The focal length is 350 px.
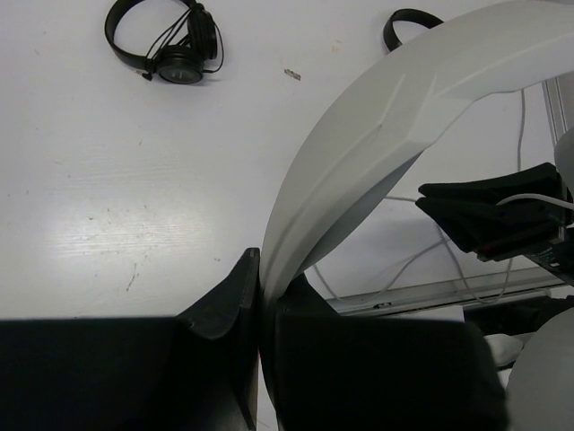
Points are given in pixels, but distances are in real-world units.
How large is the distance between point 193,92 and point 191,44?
69 mm

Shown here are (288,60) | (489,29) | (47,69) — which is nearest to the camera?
(489,29)

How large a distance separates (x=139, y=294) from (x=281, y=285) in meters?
0.472

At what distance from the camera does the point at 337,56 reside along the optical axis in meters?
0.631

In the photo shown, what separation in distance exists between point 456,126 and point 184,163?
0.511m

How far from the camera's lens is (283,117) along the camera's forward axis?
59.3cm

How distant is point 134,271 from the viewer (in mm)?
510

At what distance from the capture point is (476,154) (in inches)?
26.74

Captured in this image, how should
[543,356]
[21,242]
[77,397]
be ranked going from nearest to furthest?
[77,397] < [543,356] < [21,242]

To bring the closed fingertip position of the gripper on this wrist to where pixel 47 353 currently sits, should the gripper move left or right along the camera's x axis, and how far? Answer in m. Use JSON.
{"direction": "left", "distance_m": 0.016}

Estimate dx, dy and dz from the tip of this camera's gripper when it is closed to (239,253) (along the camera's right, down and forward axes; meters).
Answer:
(-0.067, 0.038, 0.400)

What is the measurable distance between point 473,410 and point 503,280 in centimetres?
75.3

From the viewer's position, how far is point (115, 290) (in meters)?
0.500

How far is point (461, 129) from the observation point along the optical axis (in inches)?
26.65

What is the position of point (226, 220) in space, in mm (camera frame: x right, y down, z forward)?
(-94, 3, 550)

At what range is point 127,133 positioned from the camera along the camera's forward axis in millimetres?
529

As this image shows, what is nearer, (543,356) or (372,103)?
(372,103)

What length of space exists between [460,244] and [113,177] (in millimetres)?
474

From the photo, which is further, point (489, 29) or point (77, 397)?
point (489, 29)

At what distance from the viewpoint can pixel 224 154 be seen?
0.561 metres

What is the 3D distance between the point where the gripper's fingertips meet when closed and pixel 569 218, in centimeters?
30.4

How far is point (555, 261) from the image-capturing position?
34.9 cm

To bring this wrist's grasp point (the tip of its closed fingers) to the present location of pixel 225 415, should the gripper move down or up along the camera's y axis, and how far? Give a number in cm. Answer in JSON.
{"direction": "down", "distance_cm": 2.1}

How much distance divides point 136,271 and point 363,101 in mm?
496

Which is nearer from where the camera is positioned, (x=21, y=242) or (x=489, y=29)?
(x=489, y=29)

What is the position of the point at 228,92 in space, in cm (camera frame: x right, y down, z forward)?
(-9.6, -20.5, 57.5)

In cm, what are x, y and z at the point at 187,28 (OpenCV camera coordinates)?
(-14.8, -28.4, 52.1)
